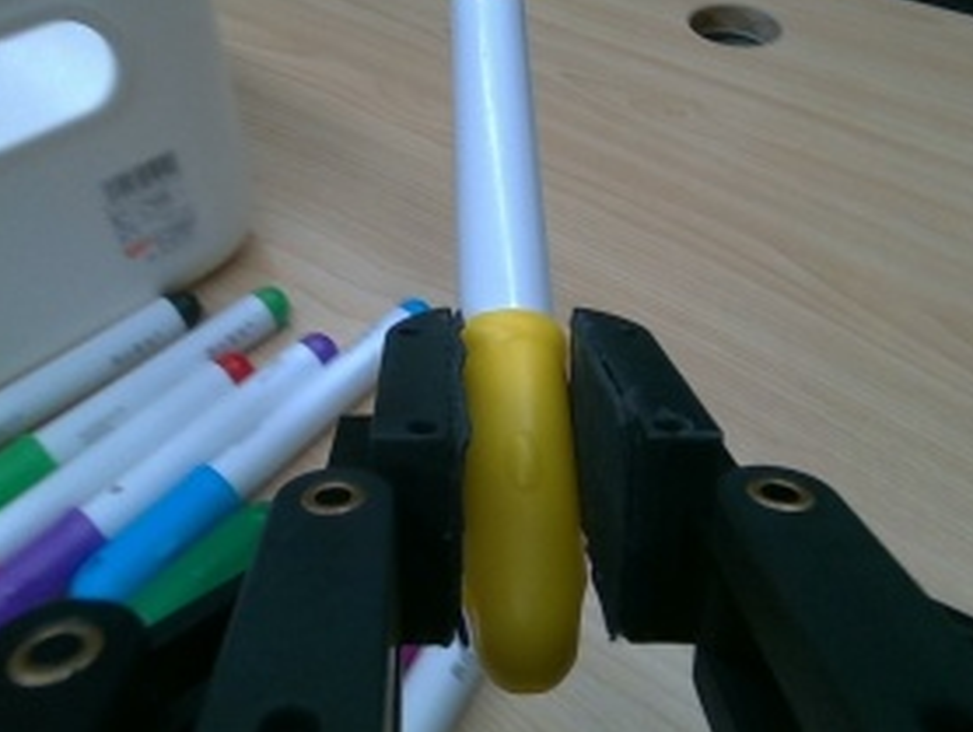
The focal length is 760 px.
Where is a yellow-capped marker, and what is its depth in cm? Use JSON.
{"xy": [526, 565], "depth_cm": 8.8}
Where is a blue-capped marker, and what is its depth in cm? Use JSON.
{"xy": [218, 485], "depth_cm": 21.1}
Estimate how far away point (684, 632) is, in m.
0.080
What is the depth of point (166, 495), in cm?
21.0
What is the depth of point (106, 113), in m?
0.209
